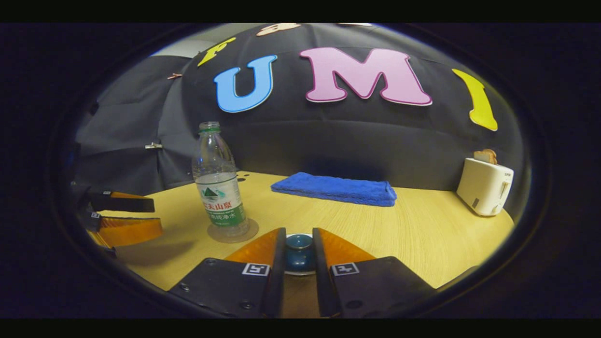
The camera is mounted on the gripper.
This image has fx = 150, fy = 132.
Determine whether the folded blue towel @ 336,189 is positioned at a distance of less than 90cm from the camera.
yes

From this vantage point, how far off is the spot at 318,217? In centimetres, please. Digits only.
27.4

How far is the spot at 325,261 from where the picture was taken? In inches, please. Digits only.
2.9

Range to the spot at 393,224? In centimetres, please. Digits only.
21.5

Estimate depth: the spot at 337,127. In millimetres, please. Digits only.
411

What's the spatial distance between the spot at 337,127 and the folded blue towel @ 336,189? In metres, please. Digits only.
0.204

